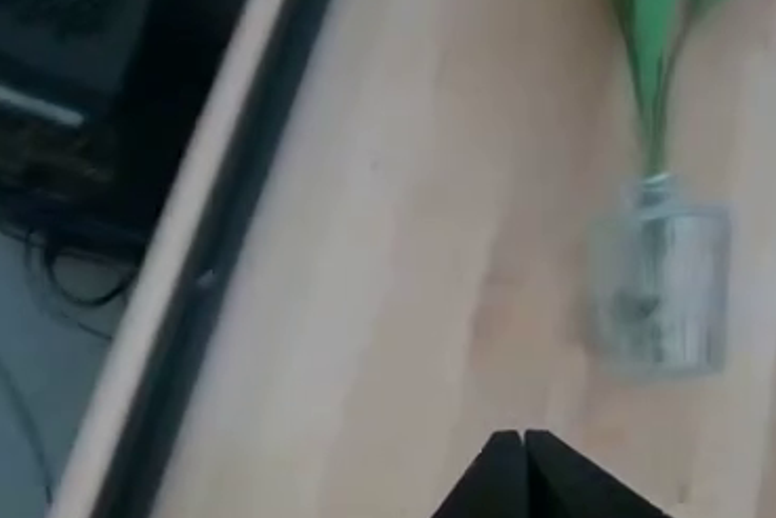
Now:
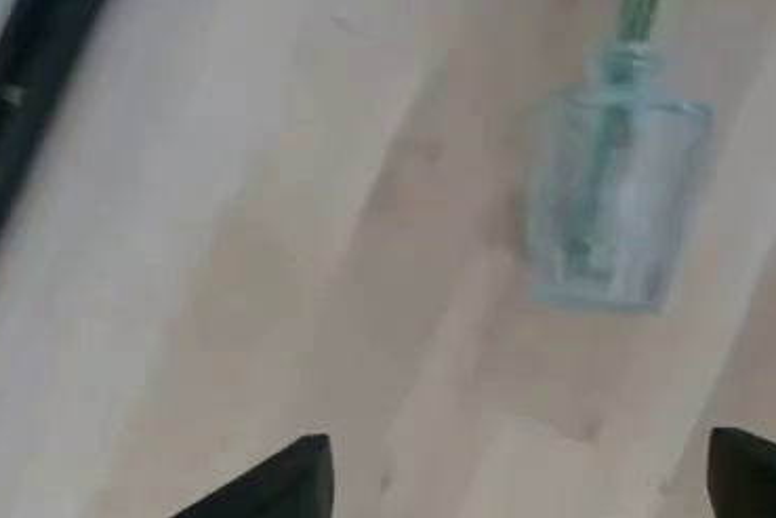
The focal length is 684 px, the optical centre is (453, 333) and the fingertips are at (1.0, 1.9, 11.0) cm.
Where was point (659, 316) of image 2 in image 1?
[716, 377]
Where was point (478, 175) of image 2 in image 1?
[549, 291]
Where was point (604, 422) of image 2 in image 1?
[693, 480]
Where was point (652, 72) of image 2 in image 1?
[673, 193]
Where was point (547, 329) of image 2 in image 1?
[633, 401]
